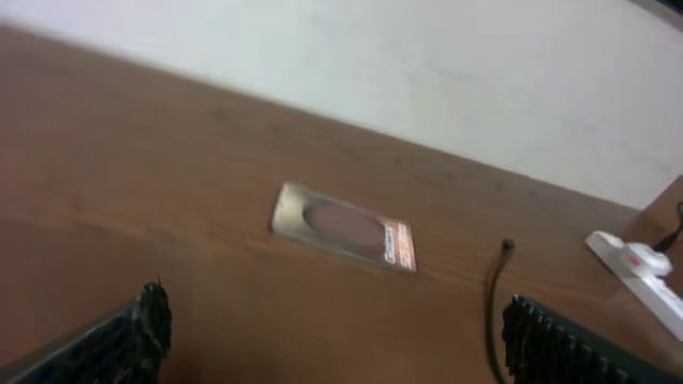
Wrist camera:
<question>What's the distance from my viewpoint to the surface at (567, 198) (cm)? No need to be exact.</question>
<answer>77cm</answer>
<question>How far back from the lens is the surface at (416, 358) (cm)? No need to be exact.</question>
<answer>28cm</answer>
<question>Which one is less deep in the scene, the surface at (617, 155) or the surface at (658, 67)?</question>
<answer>the surface at (658, 67)</answer>
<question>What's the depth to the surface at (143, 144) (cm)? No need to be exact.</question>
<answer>37cm</answer>
